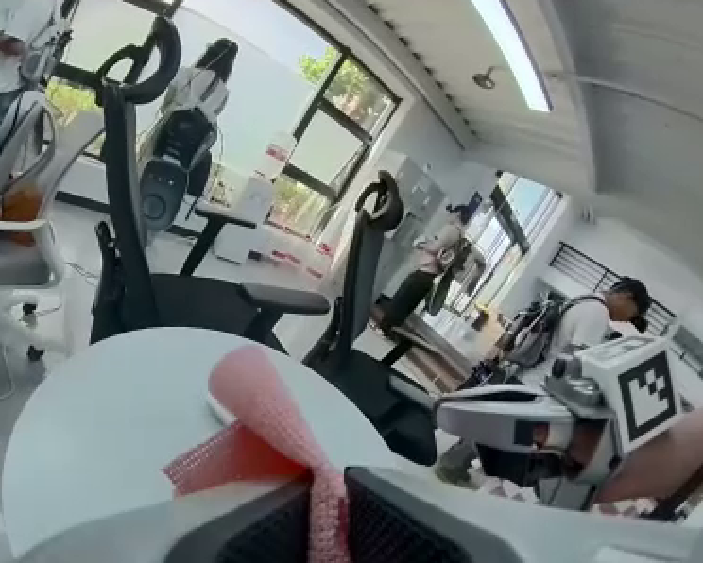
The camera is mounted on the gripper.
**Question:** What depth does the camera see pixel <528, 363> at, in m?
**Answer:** around 1.263 metres

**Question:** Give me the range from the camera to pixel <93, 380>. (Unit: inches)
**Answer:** around 9.3 inches

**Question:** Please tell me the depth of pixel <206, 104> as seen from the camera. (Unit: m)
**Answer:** around 1.553 metres

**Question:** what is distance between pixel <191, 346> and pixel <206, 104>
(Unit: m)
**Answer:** around 1.796 metres

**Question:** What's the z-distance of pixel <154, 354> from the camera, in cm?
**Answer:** around 32.9 centimetres

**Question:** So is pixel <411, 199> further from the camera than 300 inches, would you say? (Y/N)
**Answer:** N

